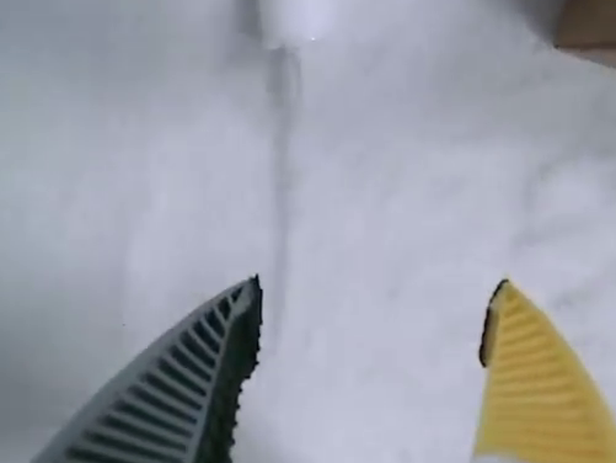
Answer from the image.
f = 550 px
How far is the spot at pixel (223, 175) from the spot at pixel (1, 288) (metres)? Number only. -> 0.094
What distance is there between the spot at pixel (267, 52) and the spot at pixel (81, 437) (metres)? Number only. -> 0.132
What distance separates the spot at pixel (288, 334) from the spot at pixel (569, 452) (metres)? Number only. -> 0.138
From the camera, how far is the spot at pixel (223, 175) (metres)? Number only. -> 0.193
